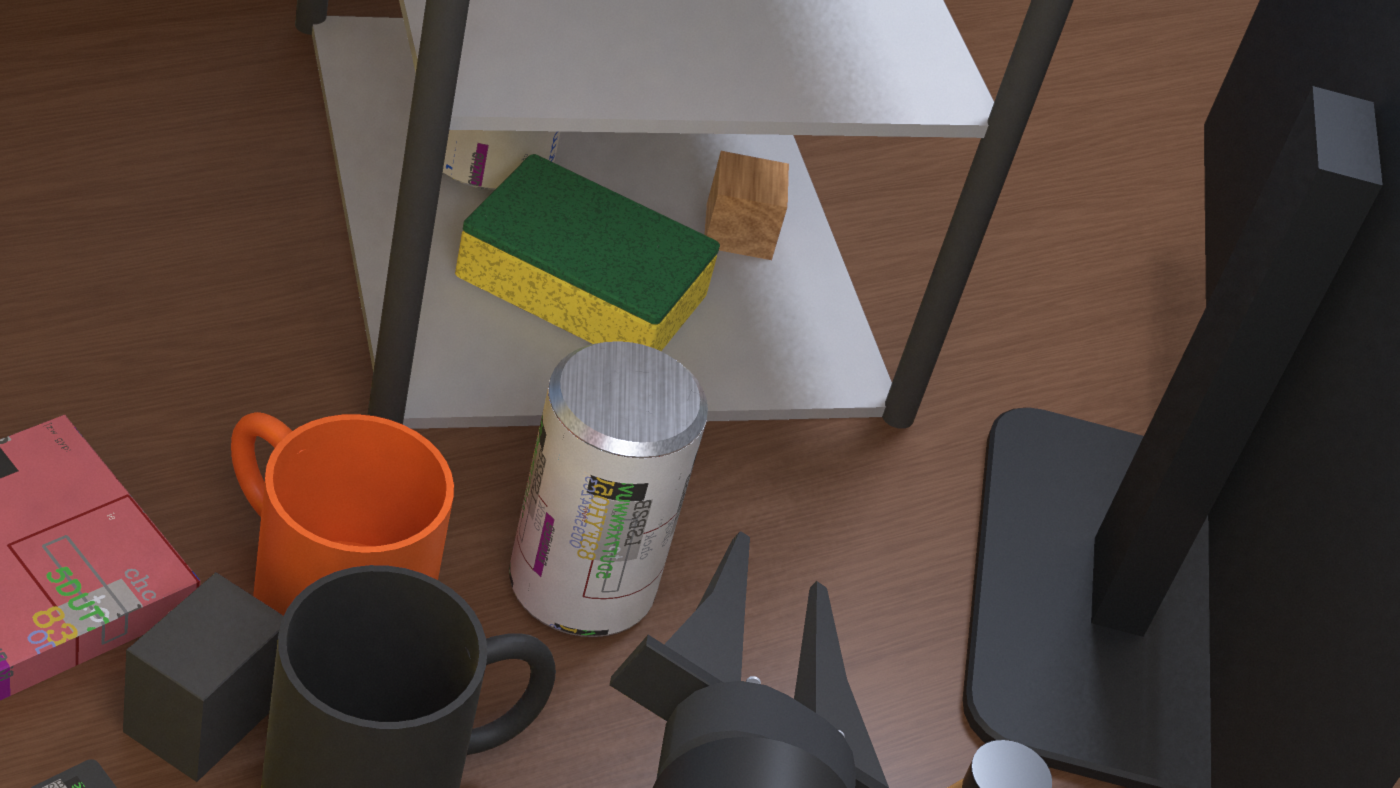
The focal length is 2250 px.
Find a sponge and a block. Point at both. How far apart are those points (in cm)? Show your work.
Sponge: at (585, 257), depth ≈ 109.2 cm
Block: at (202, 676), depth ≈ 85.9 cm
Gap in the image plane ≈ 22.0 cm
Depth gap = 109.2 - 85.9 = 23.3 cm
Straight-line distance = √(gap in the image plane² + depth gap²) = √(22.0² + 23.3²) = 32.0 cm
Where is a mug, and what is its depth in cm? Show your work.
Pixel: (341, 499)
Opposite edges: (259, 515), (453, 485)
Size in pixels = √((453 - 259)² + (515 - 485)²) = 196 px
Actual size ≈ 7.9 cm
Distance from the camera = focal length · actual size / size in pixels = 2250 · 7.9 / 196 = 90.7 cm
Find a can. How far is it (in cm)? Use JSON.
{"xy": [606, 487], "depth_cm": 91.0}
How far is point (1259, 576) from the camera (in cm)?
88.1
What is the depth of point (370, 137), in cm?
118.1
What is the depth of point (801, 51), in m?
1.004
